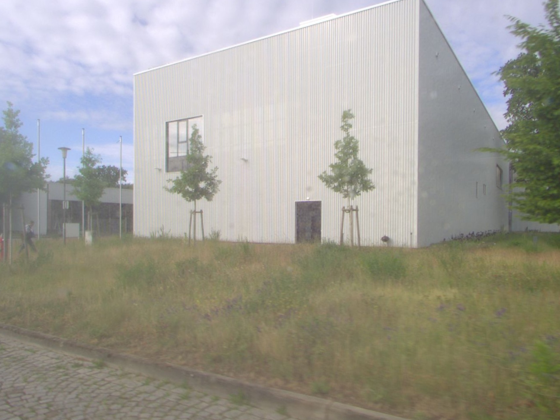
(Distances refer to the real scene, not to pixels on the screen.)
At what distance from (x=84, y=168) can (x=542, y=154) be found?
26.1m

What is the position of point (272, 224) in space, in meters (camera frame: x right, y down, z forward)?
(-0.50, 1.04, 30.24)

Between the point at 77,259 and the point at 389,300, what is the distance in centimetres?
1227

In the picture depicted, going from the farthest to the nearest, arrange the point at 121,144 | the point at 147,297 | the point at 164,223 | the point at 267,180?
1. the point at 164,223
2. the point at 121,144
3. the point at 267,180
4. the point at 147,297

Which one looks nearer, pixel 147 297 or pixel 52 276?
pixel 147 297

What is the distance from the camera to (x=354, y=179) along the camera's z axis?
17174mm

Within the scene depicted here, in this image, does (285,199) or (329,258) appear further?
(285,199)

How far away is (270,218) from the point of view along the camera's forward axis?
30373 millimetres

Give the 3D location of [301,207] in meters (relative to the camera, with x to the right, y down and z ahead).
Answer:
(1.55, -0.16, 30.50)

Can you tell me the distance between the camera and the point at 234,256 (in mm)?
14596

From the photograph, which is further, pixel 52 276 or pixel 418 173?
pixel 418 173

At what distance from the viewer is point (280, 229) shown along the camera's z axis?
98.0 ft

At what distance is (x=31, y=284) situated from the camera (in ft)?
32.5

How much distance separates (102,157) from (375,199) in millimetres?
17450

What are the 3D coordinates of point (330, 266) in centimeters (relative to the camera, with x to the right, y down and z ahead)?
(114, 122, 950)

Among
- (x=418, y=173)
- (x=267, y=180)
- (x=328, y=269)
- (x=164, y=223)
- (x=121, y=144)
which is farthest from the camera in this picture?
(x=164, y=223)

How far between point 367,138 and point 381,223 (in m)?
5.10

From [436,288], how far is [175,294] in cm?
515

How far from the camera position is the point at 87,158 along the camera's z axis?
26.5 m

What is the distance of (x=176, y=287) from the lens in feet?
28.3

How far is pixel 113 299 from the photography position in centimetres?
782

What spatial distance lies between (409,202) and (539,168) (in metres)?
18.7

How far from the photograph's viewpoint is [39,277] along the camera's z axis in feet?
35.3
